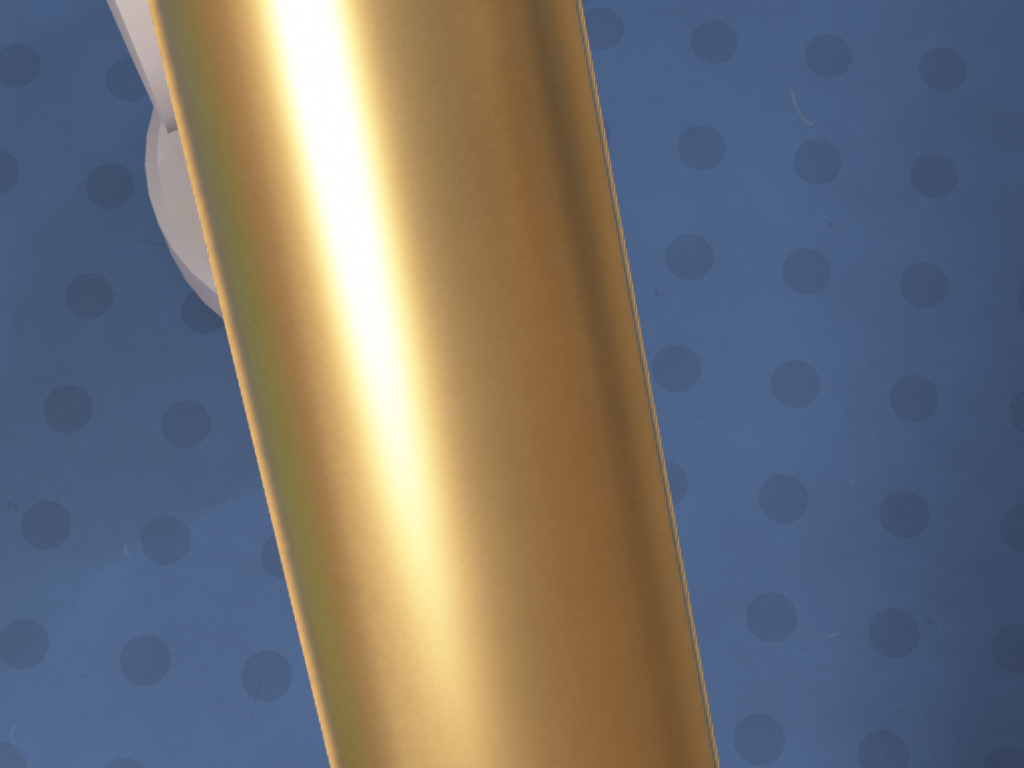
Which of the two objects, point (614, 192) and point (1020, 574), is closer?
point (614, 192)

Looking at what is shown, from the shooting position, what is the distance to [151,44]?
0.504m

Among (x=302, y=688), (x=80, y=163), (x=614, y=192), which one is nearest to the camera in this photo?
(x=614, y=192)

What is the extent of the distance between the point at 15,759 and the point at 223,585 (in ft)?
0.248

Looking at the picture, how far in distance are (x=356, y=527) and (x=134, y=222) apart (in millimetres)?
388

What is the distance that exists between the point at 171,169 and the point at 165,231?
0.71 inches

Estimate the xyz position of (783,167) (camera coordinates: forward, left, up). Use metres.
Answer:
(0.722, -0.082, 0.066)

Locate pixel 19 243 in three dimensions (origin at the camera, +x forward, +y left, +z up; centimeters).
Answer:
(71.5, 14.8, 4.2)

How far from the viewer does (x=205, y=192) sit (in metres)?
0.345

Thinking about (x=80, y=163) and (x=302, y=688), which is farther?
(x=80, y=163)

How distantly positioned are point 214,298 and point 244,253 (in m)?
0.350

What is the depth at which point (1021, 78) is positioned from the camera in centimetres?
73.0

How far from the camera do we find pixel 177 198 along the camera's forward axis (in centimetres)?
68.2

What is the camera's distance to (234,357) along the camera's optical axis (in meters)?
0.361

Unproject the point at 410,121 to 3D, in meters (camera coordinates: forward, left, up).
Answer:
(0.325, 0.014, 0.036)

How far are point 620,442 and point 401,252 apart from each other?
47 mm

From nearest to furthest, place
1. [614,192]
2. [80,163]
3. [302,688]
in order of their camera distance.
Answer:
[614,192] < [302,688] < [80,163]

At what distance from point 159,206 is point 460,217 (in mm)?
367

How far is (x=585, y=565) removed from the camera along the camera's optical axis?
0.351 m

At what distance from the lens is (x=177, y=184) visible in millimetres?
683

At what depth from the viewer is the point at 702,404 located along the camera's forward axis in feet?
2.301

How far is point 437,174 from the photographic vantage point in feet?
1.075
